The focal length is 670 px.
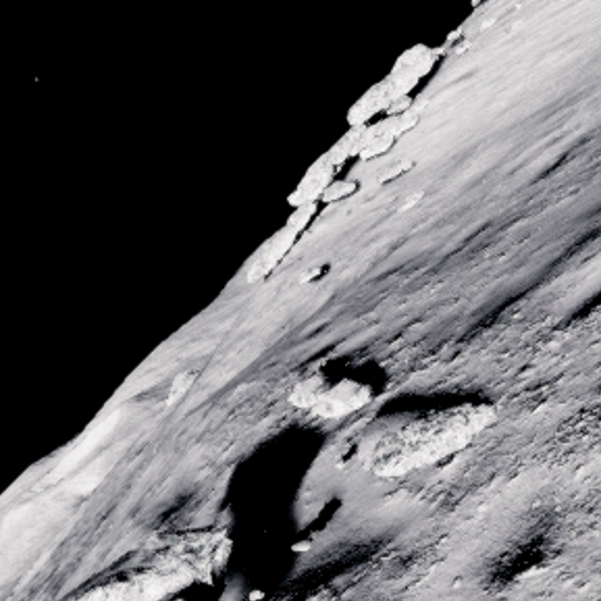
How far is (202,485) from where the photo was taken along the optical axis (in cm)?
708

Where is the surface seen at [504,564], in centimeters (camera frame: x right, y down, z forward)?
(83, 108, 251)

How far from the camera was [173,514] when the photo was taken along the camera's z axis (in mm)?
7115

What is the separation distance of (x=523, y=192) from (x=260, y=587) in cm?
603

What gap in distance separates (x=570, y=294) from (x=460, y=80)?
1436 centimetres

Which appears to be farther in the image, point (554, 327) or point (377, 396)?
point (377, 396)

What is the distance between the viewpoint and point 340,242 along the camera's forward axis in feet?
45.7

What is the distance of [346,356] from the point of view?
6.82m

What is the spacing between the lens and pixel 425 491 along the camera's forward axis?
11.4 ft

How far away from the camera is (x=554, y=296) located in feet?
14.5

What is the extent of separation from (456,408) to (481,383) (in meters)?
0.39

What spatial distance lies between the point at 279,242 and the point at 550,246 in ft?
39.7

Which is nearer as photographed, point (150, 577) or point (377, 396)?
point (150, 577)

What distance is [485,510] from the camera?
2929 mm

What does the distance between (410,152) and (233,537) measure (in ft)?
39.8

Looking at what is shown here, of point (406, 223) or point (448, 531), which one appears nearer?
point (448, 531)

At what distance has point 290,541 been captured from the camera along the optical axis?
13.7 feet

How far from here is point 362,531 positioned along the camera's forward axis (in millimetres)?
3601

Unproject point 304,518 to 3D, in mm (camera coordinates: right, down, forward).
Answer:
(23, 1450, 4301)

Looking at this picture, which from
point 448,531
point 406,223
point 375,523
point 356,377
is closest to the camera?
point 448,531

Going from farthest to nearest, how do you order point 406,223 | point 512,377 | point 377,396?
point 406,223
point 377,396
point 512,377

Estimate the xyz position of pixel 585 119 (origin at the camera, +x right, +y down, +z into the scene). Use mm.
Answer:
(3827, -2382, 8984)

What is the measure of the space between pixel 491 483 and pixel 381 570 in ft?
2.32
